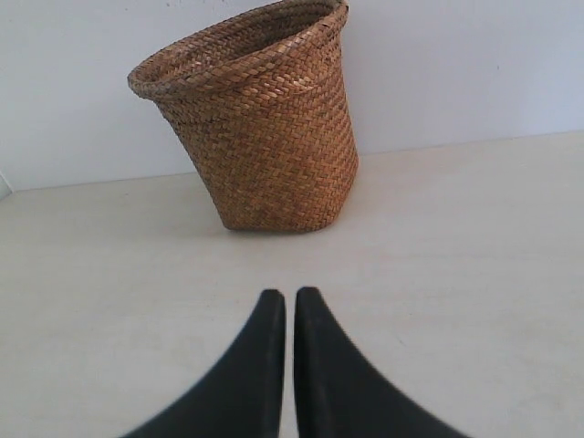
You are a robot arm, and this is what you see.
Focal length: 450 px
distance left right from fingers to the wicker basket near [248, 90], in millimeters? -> Left: 36 mm.
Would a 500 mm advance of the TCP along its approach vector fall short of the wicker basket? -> No.
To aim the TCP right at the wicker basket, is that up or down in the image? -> Up.
